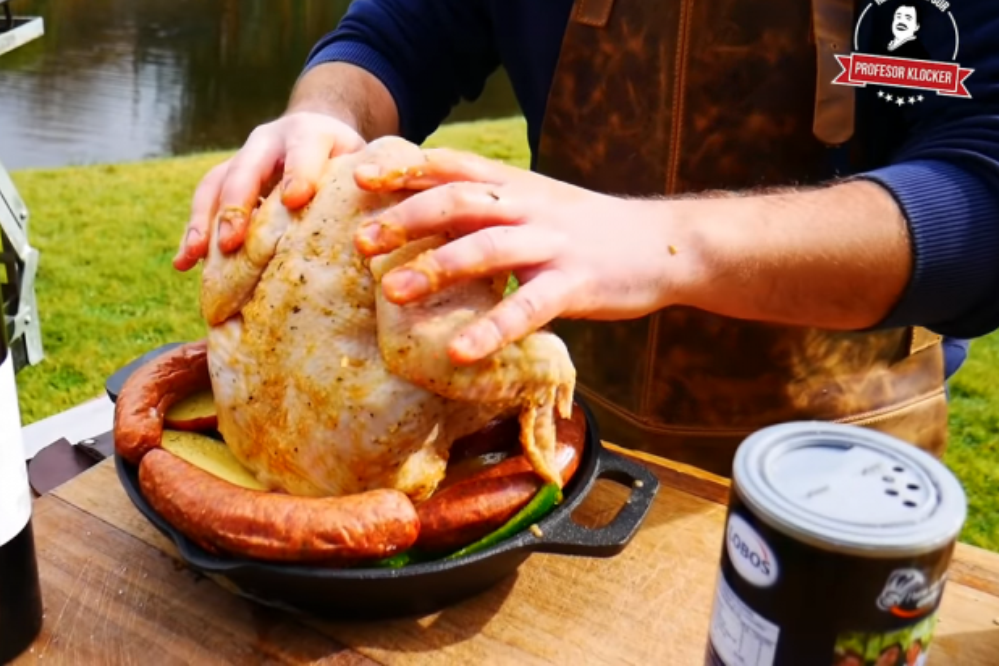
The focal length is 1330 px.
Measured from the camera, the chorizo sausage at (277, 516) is 67 centimeters away.
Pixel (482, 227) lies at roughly 70 centimeters from the camera.
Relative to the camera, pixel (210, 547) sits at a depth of 69 centimeters.
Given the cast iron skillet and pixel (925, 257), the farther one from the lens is pixel (925, 257).
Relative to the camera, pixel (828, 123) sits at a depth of 89 centimeters.
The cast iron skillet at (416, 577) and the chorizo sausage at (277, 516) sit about 8 centimeters from each other.
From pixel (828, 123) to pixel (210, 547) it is 50 centimeters.
